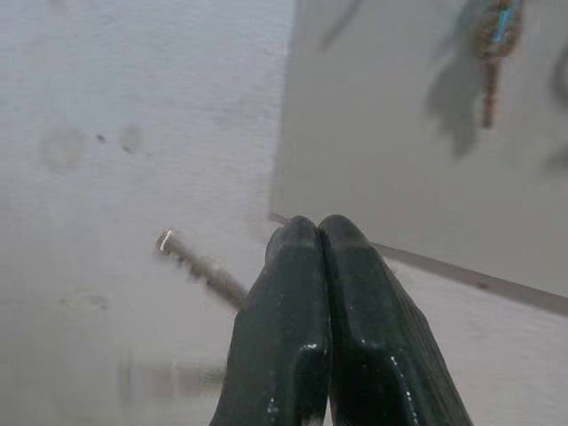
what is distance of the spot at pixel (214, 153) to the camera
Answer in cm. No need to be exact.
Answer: 27 centimetres
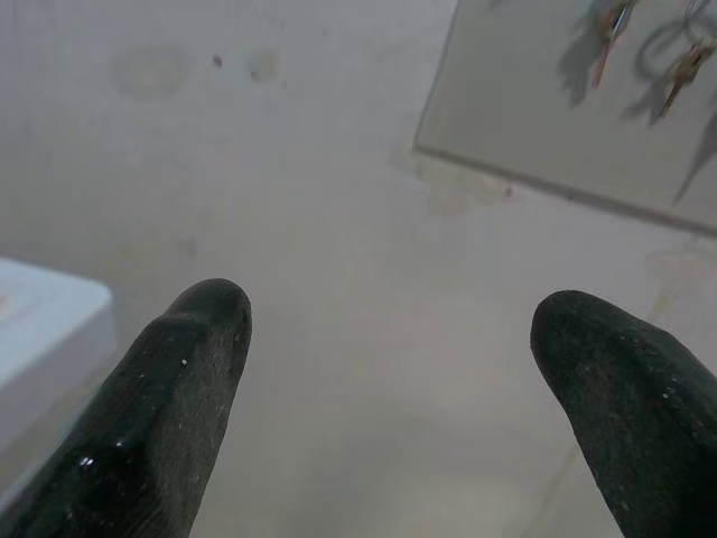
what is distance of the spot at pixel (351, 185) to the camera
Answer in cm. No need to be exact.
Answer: 42 centimetres
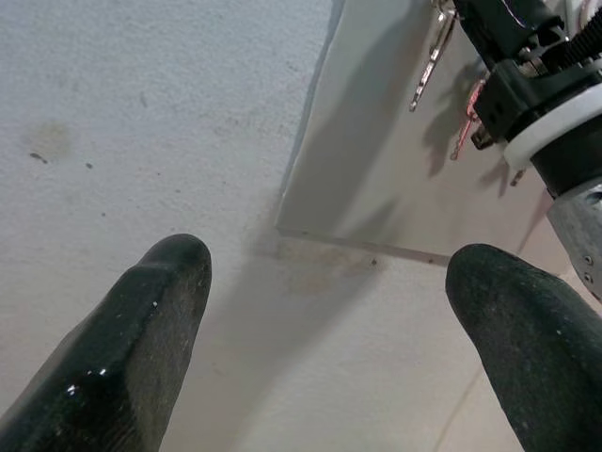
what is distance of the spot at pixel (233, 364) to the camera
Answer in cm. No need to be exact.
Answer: 33 centimetres
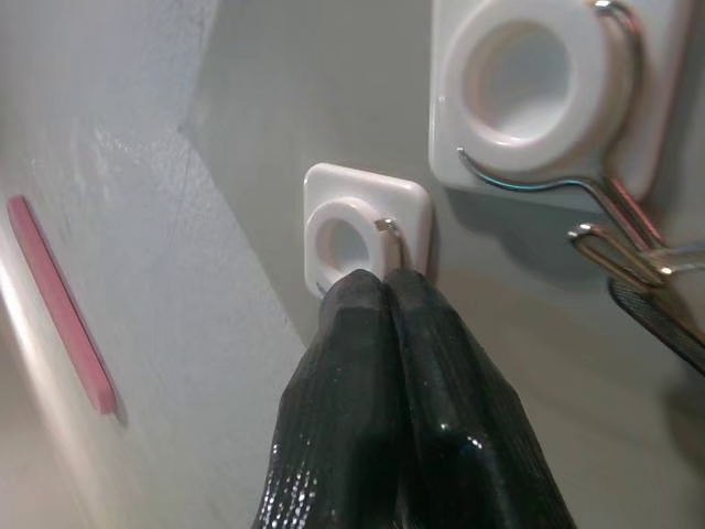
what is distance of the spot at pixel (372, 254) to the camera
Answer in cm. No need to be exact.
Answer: 11 centimetres
